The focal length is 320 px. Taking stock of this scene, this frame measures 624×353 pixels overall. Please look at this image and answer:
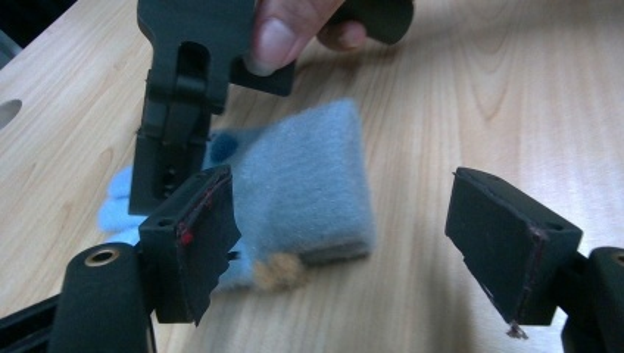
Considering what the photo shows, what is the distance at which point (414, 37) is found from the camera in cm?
19.3

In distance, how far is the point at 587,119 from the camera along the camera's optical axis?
13.3cm

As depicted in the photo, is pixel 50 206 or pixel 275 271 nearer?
pixel 275 271

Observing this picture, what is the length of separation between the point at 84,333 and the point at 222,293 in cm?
8.9

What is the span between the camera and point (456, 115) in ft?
0.498

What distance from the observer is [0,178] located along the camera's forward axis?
0.228 meters

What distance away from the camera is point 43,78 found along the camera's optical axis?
30.7 cm

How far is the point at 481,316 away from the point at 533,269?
1.93 inches

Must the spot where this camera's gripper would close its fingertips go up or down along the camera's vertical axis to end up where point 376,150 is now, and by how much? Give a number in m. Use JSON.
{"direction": "up", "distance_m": 0.020}

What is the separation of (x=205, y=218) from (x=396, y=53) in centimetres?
15.8

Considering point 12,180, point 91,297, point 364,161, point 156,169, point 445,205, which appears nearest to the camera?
point 91,297

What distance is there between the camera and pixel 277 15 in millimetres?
116

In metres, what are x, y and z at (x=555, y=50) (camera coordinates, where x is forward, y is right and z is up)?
(0.158, 0.121, 0.063)

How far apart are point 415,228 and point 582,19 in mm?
147

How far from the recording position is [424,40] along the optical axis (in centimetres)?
18.8

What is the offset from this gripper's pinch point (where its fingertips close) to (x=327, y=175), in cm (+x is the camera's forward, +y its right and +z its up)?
(0.0, -0.4, 0.8)

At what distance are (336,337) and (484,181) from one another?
7.2cm

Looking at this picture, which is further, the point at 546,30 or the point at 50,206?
the point at 50,206

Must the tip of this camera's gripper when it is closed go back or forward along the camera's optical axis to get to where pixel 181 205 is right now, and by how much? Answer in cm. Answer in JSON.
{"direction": "back", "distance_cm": 4.2}

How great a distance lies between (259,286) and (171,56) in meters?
0.088

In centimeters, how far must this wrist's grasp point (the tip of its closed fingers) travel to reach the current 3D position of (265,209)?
2.8

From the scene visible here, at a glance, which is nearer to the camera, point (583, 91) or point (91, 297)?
point (91, 297)

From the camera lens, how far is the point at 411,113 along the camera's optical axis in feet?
0.524

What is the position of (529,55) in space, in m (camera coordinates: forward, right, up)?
(0.161, 0.110, 0.062)

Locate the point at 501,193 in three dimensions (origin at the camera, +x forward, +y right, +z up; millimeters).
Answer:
(77, 46, -4)

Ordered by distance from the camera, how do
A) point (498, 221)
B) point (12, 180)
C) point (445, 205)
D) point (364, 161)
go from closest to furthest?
point (498, 221)
point (445, 205)
point (364, 161)
point (12, 180)

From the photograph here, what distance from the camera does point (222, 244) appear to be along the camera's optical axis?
0.088 meters
